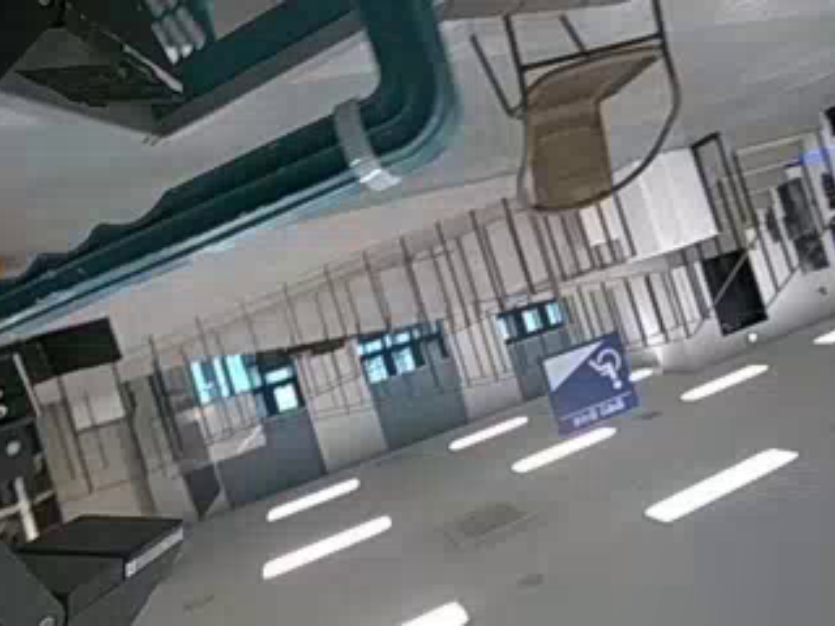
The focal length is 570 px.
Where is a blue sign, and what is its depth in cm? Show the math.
Position in the image: (593, 395)
Opposite edges: (551, 397), (627, 370)
Apparent size = sqrt((627 - 551)^2 + (397 - 370)^2) = 81 px
True size: about 55.5 cm
Depth = focal length * true size / apparent size = 570 * 55.5 / 81 = 390.6 cm
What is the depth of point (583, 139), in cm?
207.2
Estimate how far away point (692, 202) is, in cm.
508.6
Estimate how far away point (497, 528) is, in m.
4.14
